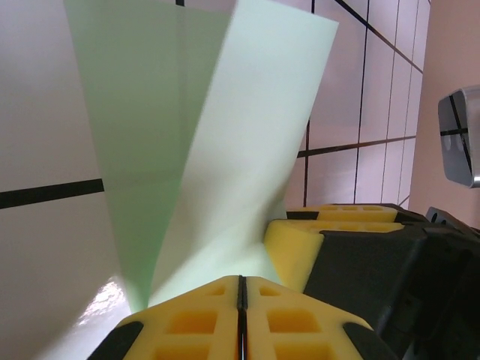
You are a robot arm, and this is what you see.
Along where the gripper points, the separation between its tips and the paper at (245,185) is 56 mm.
